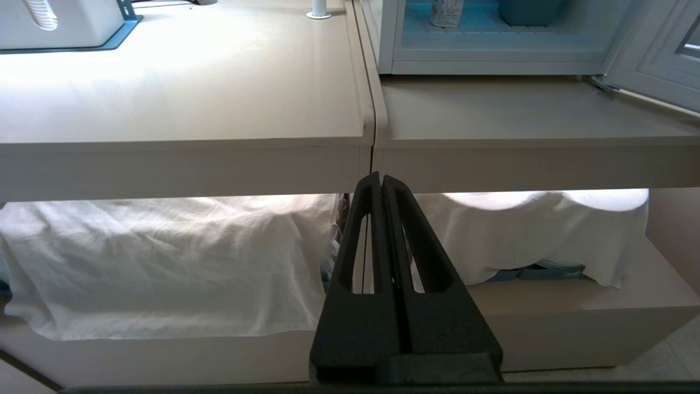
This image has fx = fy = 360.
Find which of the surface at [438, 19] and the surface at [80, 221] lies farther from the camera.
surface at [80, 221]
depth of the surface at [111, 330]
Use cm. Leave out the unit.
76.9
nearer the camera? the surface at [97, 326] or the surface at [433, 91]
surface at [433, 91]
What distance is the surface at [568, 367] from the camera at (cm)? Leave out the unit.
109.1
Work out how far the surface at [516, 202] is from the camera's viewpoint. Use cm. Leave out the unit.
72.8
The surface at [438, 19] is how far from the surface at [111, 330] (cm)? Leave out the unit.
89.7
